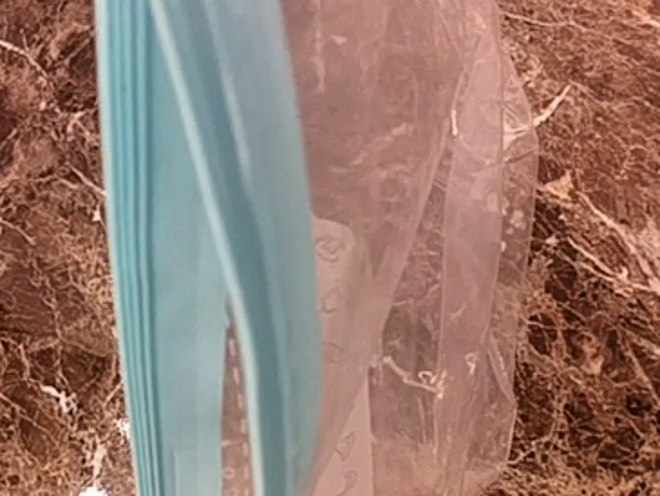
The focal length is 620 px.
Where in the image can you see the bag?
(431, 252)

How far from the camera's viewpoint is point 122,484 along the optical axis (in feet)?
1.00

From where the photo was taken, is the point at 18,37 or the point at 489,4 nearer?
the point at 489,4

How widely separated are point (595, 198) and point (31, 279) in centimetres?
33.9

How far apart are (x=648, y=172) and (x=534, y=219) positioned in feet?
0.22

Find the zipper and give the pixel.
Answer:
(205, 288)

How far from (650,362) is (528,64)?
0.17 meters

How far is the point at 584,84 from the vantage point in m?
0.32

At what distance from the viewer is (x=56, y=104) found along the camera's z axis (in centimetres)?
42.1

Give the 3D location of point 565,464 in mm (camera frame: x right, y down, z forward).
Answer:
(108, 95, 256)

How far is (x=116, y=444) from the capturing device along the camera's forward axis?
0.31 meters

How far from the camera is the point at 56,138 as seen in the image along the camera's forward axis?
16.09 inches

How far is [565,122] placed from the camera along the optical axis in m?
0.31

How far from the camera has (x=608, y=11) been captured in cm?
32.8

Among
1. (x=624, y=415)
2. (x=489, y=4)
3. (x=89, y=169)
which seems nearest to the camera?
(x=624, y=415)

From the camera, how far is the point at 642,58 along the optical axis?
12.31 inches

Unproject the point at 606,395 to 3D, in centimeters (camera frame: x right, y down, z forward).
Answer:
(12.9, 6.5, 26.2)

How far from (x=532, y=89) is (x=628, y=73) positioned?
0.189 ft
